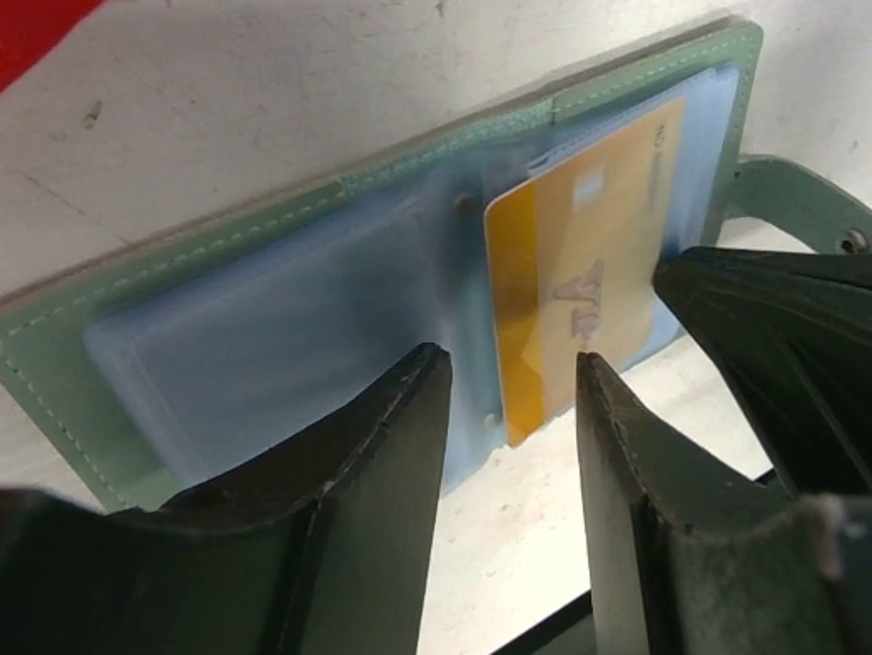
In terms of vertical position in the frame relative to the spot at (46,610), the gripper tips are further up.
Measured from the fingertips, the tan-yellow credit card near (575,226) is 32 mm away.
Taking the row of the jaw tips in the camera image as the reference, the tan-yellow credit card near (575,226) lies above it.
